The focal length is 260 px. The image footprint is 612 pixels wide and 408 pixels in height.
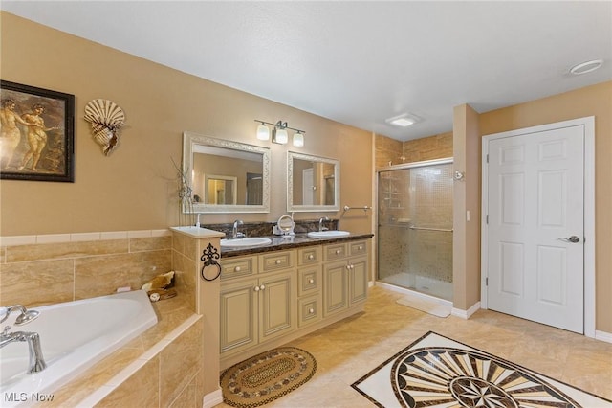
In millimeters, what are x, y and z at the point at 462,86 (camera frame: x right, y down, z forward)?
(1461, -1095, 2383)

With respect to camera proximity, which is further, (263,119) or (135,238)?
(263,119)

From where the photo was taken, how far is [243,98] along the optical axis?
2500mm

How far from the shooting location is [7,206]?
152 cm

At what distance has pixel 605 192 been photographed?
2275mm

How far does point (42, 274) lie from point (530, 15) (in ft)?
11.0

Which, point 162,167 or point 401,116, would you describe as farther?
point 401,116

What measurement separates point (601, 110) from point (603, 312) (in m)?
1.80

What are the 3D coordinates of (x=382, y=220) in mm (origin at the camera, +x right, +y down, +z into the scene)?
(1166, 253, 3861)

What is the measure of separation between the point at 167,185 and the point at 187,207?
24cm

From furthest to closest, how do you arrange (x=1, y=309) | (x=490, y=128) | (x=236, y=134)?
(x=490, y=128)
(x=236, y=134)
(x=1, y=309)

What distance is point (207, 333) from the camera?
1568 mm

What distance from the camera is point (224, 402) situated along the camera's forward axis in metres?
1.56

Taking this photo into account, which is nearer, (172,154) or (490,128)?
(172,154)

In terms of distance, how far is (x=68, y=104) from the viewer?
1680 millimetres

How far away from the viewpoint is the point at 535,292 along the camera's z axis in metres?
2.64

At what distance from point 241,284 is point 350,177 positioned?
223 centimetres

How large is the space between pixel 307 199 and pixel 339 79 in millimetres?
1345

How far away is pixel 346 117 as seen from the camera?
3.22 metres

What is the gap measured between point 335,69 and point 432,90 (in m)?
1.06

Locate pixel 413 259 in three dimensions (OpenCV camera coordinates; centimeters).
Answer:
(153, 78, 363)

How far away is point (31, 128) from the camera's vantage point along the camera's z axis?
5.18 ft

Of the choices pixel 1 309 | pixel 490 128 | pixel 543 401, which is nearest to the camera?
pixel 1 309
